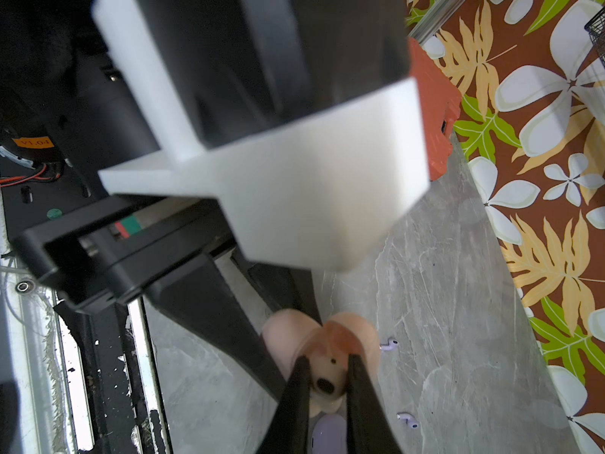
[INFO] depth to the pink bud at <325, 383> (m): 0.091
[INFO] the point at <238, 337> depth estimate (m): 0.096
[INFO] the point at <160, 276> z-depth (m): 0.082
